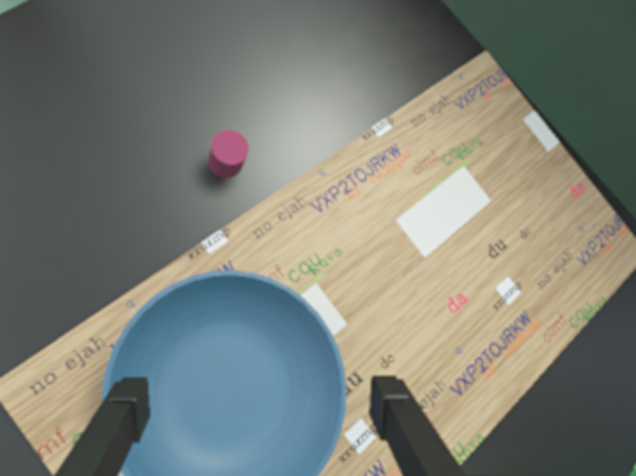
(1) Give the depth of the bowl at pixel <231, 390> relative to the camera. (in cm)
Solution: 24.0 cm.
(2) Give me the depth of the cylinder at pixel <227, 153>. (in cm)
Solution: 26.3 cm.
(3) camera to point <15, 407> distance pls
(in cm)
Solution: 20.2 cm.
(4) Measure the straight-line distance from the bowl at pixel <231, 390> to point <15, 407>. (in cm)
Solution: 11.7 cm.
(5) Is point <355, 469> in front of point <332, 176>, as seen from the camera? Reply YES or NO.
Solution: YES.
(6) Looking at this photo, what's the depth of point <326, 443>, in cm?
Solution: 23.1 cm.
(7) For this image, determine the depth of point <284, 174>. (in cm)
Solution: 29.6 cm.
